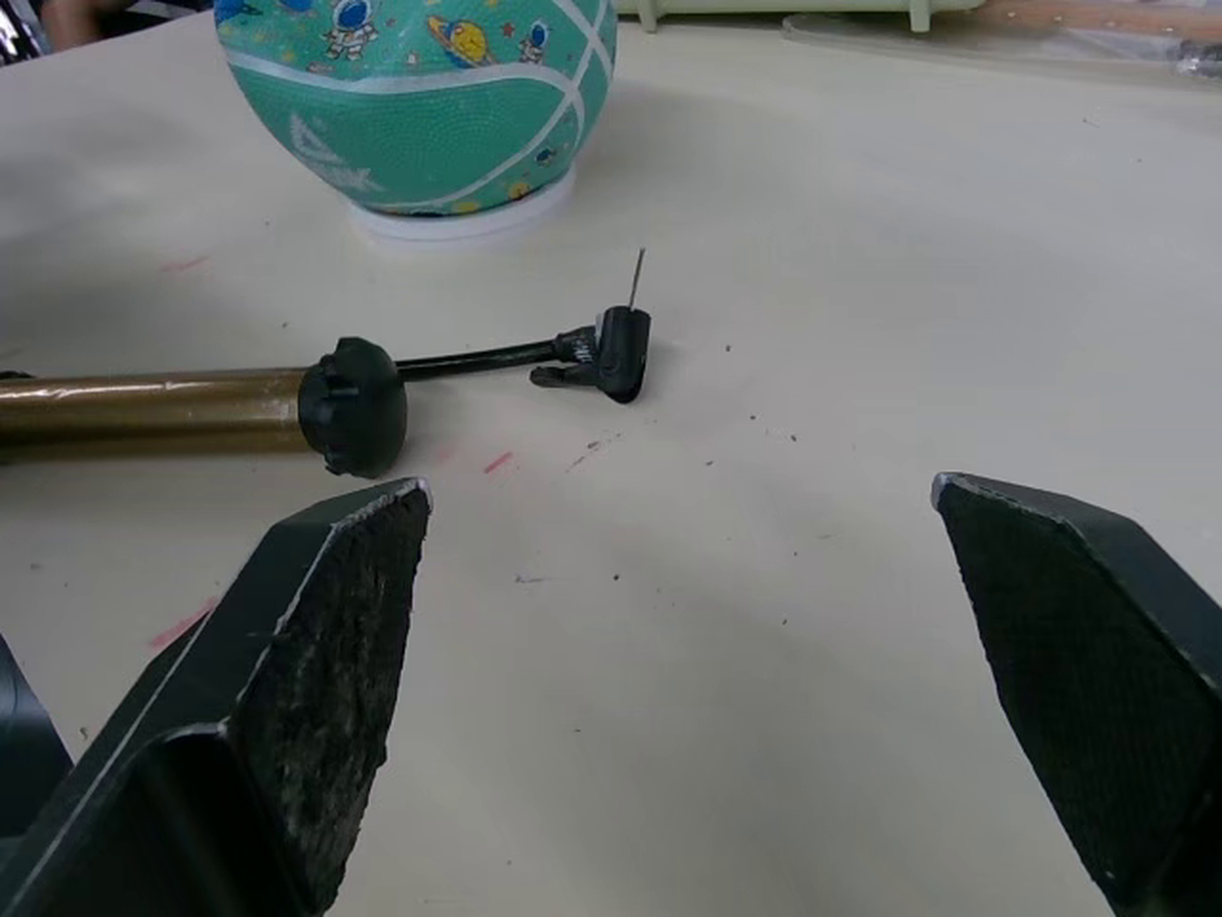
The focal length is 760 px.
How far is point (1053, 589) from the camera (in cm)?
7.7
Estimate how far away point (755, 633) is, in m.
0.184
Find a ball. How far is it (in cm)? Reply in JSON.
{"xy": [426, 106], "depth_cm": 29.3}
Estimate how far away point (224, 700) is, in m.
0.056
